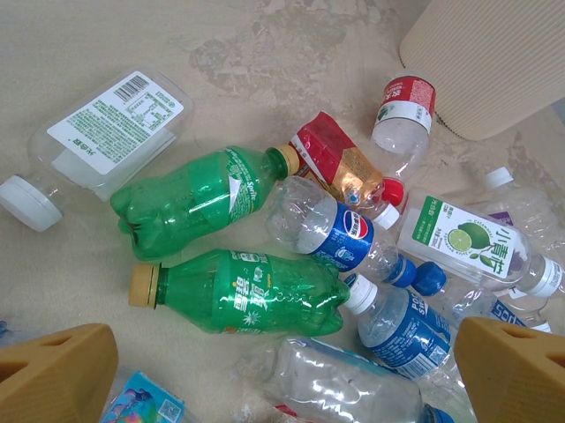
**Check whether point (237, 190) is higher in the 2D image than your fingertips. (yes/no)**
Yes

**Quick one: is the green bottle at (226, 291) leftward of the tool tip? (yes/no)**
Yes

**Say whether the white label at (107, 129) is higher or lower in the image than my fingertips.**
Higher

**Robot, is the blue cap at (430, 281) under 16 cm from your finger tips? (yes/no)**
No

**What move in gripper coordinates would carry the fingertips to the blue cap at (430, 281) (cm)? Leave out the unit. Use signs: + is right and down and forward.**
(14.1, 13.2, 19.4)

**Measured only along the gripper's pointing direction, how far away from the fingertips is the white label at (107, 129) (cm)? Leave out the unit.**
19.3

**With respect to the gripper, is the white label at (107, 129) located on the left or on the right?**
left

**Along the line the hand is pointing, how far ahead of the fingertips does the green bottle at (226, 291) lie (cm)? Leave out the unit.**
11.3

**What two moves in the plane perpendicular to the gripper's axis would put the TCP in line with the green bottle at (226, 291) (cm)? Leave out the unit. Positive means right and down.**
(-3.7, 7.8)

